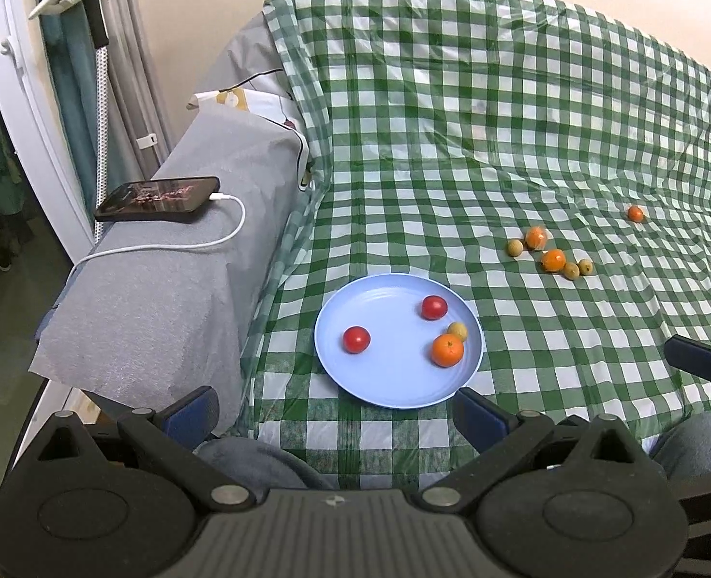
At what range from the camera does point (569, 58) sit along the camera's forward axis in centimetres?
57.0

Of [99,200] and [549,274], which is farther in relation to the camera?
[99,200]

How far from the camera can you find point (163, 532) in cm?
4.2

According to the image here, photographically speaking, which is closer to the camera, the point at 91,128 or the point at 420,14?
the point at 420,14

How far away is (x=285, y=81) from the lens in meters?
0.63

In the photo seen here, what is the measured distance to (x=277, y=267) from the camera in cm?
48.9

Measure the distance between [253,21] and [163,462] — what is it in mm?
814

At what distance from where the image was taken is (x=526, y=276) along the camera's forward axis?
1.694ft

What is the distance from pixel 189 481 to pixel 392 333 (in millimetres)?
387

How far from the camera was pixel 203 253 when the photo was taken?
342mm

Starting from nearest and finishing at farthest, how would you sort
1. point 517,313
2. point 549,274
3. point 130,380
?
point 130,380 < point 517,313 < point 549,274

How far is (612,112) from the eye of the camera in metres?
0.61

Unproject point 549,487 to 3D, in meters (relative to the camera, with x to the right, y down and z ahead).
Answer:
(0.039, 0.039, 0.056)

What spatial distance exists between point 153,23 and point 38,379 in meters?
1.09

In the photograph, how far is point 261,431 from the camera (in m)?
0.35

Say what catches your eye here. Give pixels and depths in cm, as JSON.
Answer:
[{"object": "grey-covered ledge", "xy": [164, 295], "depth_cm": 29.6}, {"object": "small yellow fruit", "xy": [457, 330], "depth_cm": 41.6}, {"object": "light blue plate", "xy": [376, 392], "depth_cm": 38.2}, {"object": "phone", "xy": [157, 204], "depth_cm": 35.4}]

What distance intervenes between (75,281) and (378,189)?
1.796 feet

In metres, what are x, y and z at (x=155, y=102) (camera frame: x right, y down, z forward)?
(-0.576, -0.555, 0.834)
